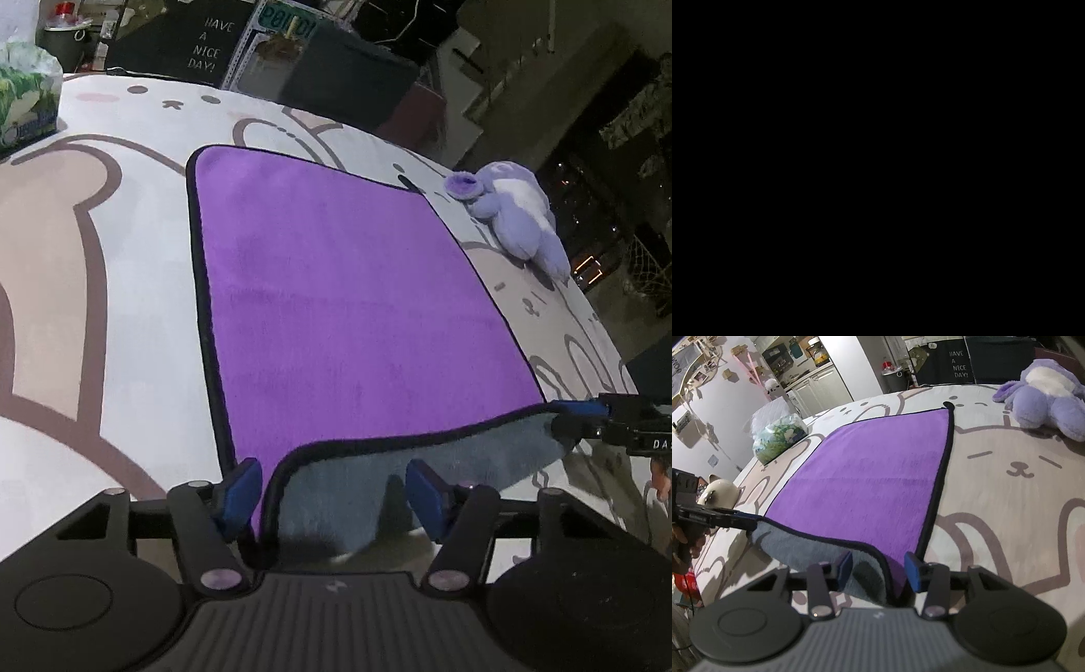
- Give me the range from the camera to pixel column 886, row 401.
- 43.7 cm
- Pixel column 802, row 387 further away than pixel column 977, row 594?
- yes
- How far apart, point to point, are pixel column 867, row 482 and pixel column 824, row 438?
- 26.2 cm
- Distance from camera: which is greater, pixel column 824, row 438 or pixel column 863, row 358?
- pixel column 863, row 358
